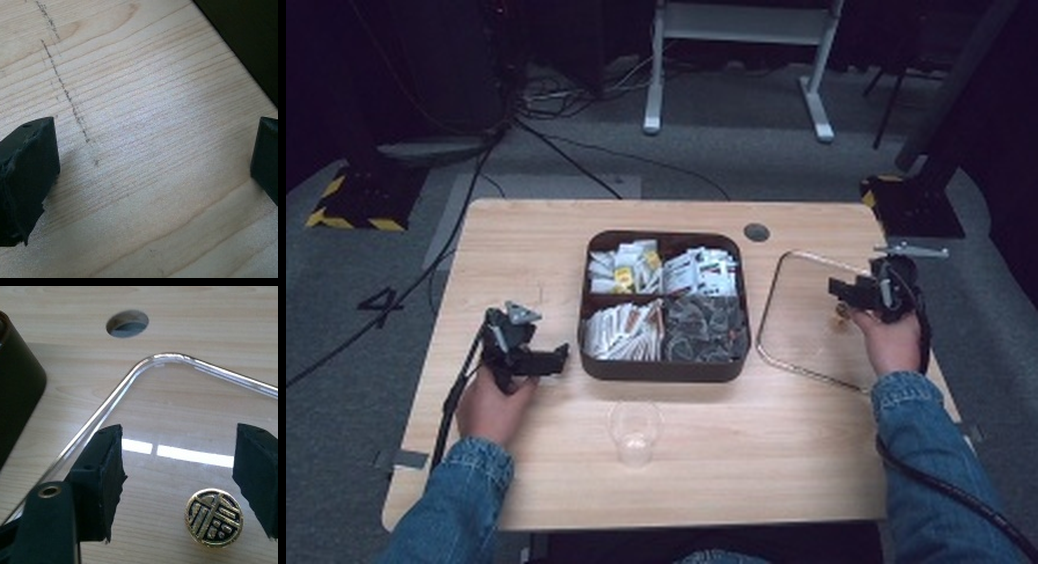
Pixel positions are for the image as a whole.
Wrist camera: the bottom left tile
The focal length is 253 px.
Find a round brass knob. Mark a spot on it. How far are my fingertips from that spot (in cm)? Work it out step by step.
Where the fingertips would meet: at (178, 439), depth ≈ 11.2 cm
Round brass knob: at (213, 515), depth ≈ 14.8 cm
Ahead = object depth - fingertip depth = 14.8 - 11.2 = 3.6 cm
Right of the fingertips ≈ 2.4 cm
Down from the fingertips ≈ 4.7 cm
Distance = √(ahead² + right² + down²) = √(3.6² + 2.4² + 4.7²) = 6.4 cm
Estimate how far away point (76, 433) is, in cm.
21.8
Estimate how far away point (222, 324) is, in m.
0.267
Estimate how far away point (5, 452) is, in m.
0.209
